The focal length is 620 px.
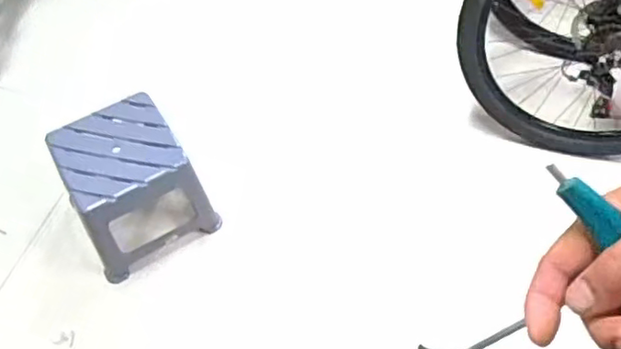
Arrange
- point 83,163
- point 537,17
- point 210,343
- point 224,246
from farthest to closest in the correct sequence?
point 537,17, point 224,246, point 210,343, point 83,163

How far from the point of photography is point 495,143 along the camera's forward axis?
160.9 cm

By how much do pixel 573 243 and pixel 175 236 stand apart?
1.172 metres

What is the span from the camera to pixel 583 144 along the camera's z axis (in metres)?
1.546

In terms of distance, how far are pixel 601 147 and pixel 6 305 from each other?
56.22 inches

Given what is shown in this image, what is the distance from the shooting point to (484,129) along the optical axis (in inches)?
63.33

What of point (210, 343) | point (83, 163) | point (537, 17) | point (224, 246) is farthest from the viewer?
point (537, 17)

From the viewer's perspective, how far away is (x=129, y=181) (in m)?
1.253

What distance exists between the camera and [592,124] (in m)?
1.554

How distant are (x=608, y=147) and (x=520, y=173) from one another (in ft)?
0.704

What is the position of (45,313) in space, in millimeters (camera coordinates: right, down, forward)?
(-568, 298, 1334)

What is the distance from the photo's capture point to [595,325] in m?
0.341

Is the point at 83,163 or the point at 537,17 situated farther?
the point at 537,17

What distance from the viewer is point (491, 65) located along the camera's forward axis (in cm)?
149.6

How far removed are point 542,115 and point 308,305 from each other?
2.498ft

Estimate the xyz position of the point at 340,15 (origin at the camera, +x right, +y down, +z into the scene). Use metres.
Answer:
(0.100, -0.532, 2.075)

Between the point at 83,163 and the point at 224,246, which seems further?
the point at 224,246

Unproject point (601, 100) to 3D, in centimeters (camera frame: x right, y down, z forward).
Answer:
(66.5, -16.9, 142.3)

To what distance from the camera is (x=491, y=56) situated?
1.488 metres

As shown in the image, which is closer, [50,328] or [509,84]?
[50,328]

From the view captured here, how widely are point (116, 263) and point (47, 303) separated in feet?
0.551

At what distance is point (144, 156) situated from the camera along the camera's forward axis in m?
1.289

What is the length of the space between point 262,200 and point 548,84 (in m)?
0.774
